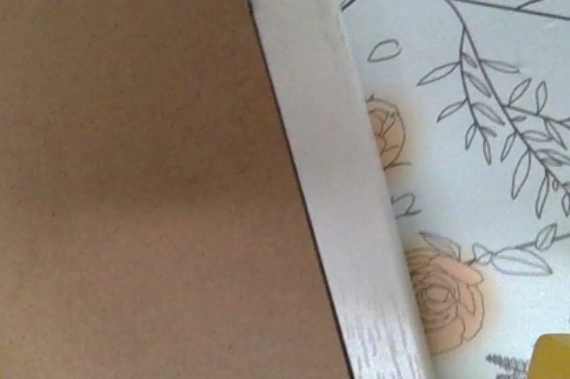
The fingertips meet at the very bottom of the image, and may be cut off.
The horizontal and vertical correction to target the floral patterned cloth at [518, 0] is 0.051 metres right and 0.055 metres up.
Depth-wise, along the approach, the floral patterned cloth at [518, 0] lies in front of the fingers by 0.040 metres.
